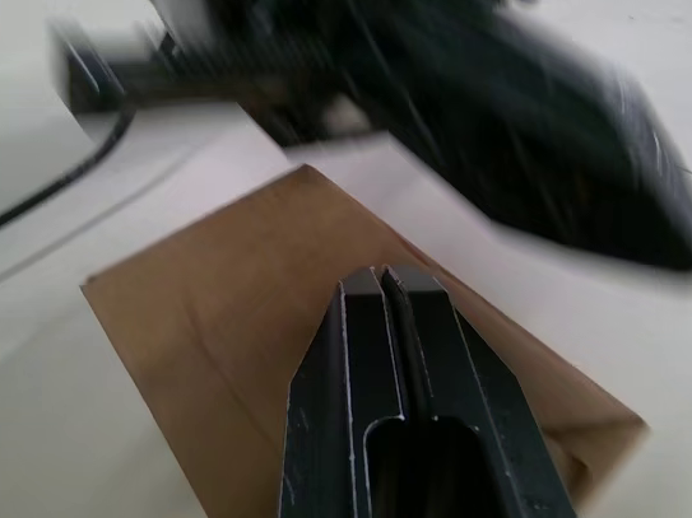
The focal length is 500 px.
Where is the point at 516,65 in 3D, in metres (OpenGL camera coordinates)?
(0.026, 0.029, -0.076)

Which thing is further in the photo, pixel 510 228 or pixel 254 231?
pixel 254 231

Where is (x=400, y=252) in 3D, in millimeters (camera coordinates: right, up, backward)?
(13, 1, -118)

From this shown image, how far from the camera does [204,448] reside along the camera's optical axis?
0.092 m

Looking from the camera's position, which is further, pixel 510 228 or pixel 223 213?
pixel 223 213

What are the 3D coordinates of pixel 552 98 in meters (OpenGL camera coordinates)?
(0.030, 0.023, -0.074)

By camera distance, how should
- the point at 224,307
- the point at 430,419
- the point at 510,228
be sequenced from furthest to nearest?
the point at 224,307 > the point at 510,228 > the point at 430,419

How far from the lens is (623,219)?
0.237ft

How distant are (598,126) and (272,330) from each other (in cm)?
7.1

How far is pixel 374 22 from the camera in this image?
8.4cm

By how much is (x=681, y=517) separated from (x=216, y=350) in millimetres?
114

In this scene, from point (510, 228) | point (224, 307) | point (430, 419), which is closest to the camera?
point (430, 419)

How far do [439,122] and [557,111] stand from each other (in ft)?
0.058

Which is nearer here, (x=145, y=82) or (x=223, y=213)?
(x=145, y=82)

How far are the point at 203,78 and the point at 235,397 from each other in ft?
0.196

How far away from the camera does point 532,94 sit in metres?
0.074

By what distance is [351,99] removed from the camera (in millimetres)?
98

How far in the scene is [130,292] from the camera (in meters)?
0.114

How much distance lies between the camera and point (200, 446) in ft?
0.301

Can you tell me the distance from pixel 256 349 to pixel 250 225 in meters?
0.036

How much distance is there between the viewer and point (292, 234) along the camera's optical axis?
0.412ft

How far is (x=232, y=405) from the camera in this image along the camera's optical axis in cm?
9.6
